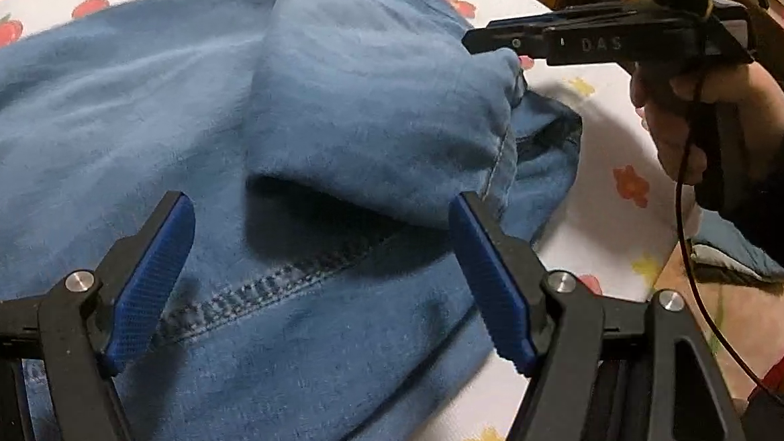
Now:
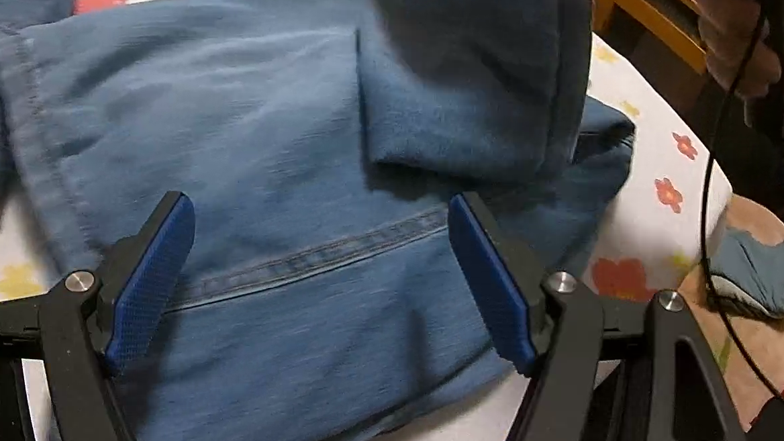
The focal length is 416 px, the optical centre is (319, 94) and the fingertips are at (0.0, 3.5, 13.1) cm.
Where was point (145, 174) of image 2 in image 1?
out of view
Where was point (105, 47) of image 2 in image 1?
out of view
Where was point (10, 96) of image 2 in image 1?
out of view
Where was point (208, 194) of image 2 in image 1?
[55, 257]
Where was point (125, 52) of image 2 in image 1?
out of view
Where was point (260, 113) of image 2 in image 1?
[106, 161]
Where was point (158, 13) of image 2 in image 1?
[27, 52]
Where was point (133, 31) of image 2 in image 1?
out of view
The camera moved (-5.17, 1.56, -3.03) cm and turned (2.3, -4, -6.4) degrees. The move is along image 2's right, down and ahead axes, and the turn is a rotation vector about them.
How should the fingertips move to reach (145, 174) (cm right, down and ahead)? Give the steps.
In image 1: out of view, so can't triangulate
Depth by eye: about 14.9 cm
Right of the camera: about -6.7 cm
Down from the camera: about 3.1 cm
Offset = (right, down, depth) - fingertips = (-6.7, 3.1, 14.9) - (0.0, 3.5, 13.1) = (-6.7, -0.4, 1.8) cm
Would closing now pinch that exact spot? no
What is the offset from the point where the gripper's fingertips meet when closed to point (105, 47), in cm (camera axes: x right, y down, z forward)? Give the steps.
In image 1: out of view, so can't triangulate
Depth by eye: about 18.4 cm
Right of the camera: about -10.5 cm
Down from the camera: about -2.3 cm
Offset = (right, down, depth) - fingertips = (-10.5, -2.3, 18.4) - (0.0, 3.5, 13.1) = (-10.5, -5.8, 5.3) cm
Would closing now pinch that exact spot? no
